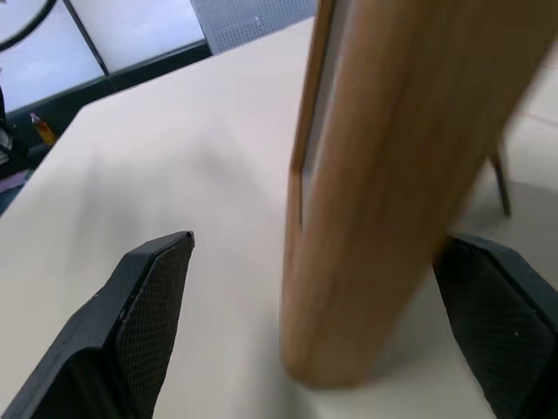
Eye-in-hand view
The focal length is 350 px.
Prompt: For my depth test, please say which of the point at (503, 401) and the point at (314, 377) is the farther object.
A. the point at (314, 377) B. the point at (503, 401)
Response: A

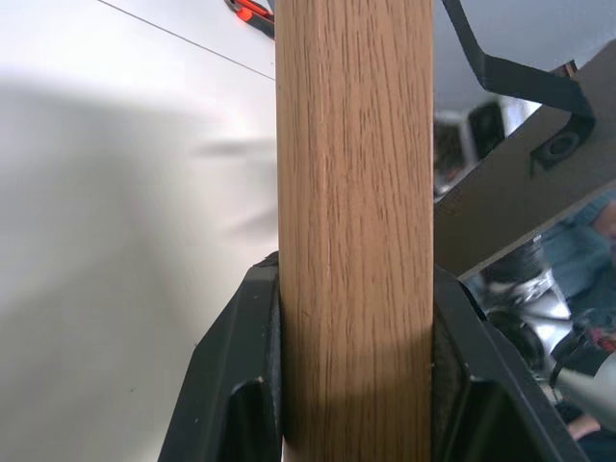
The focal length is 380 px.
Prompt: For my depth test, please say which of the point at (399, 173) and the point at (239, 27) is the farther object.
A. the point at (239, 27) B. the point at (399, 173)
Response: A

